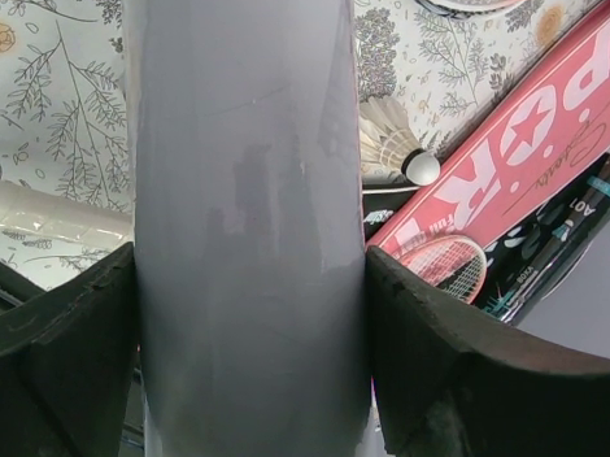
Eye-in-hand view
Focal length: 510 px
Prompt: Which of the shuttlecock at column 391, row 147 and the tube at column 244, row 98 is closer to the fingertips of the robot arm? Tell me briefly.
Response: Looks like the tube.

